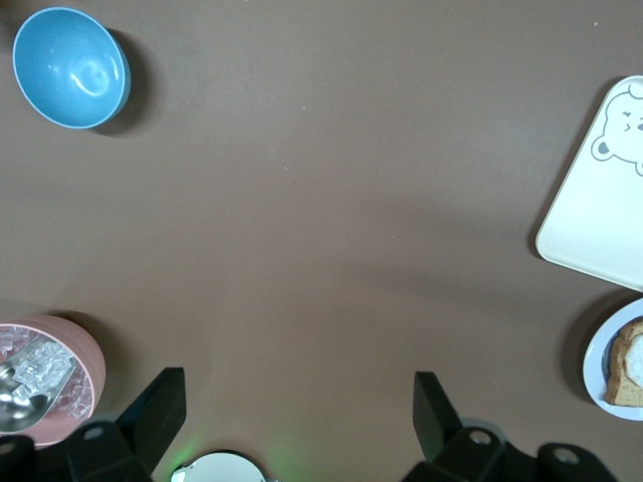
depth from camera for the spot at pixel (336, 451)
In millimeters, please. Return JSON.
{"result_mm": 677}
The spot at pixel (32, 401) — depth? In millimeters, please. Return JSON.
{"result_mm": 574}
is there a pink bowl here
Return JSON.
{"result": true}
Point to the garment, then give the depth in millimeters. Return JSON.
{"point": null, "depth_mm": null}
